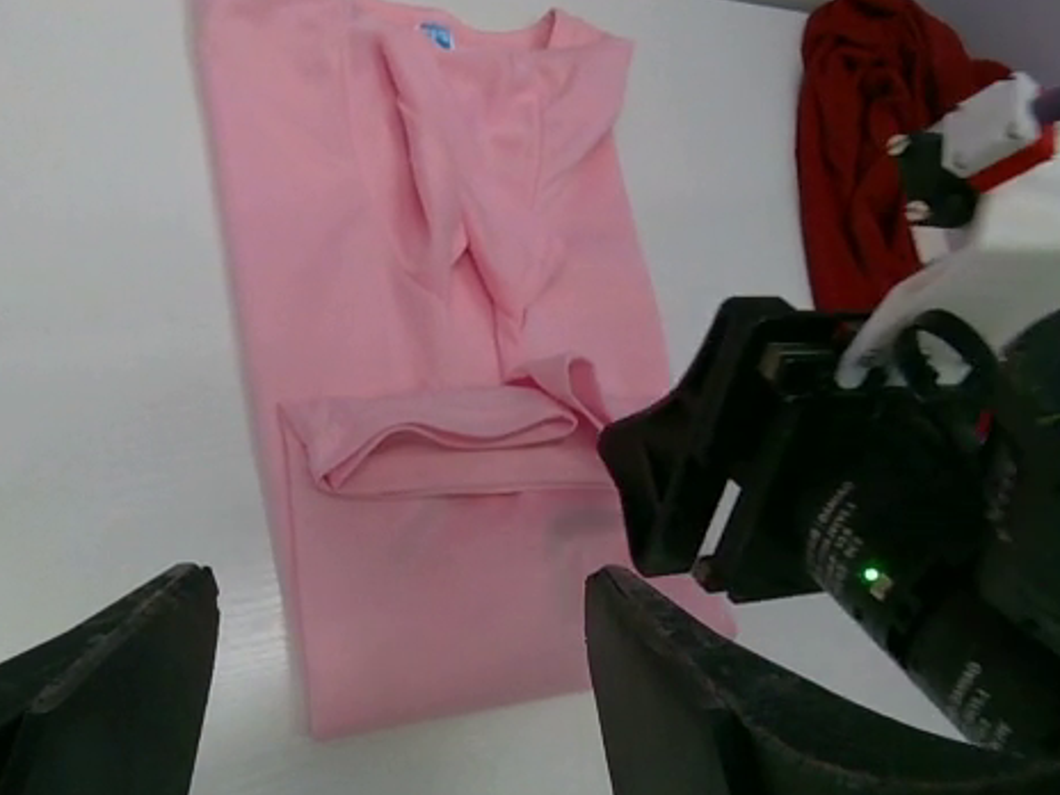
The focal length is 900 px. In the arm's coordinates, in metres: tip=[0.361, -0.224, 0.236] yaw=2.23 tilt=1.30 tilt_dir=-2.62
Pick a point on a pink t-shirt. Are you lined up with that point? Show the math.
Pink t-shirt: pixel (448, 320)
Going straight down, the gripper lands at: (175, 722)
Offset right in the image ≈ 0.110 m
Offset up in the image ≈ 0.194 m
Image right, in the arm's axes = (cos(yaw), sin(yaw)) = (cos(2.23), sin(2.23)) = (-0.612, 0.790)
Image up, in the arm's axes = (-sin(yaw), cos(yaw)) = (-0.790, -0.612)
Move = offset right × image right + offset up × image up = 0.110 × (-0.612, 0.790) + 0.194 × (-0.790, -0.612) = (-0.221, -0.032) m
Target = tip + move = (0.361, -0.224) + (-0.221, -0.032) = (0.140, -0.256) m
Length of the move = √((-0.221)² + (-0.032)²) = 0.223 m
Lined up (within 0.02 m)? 0.223 ≥ 0.02, so no
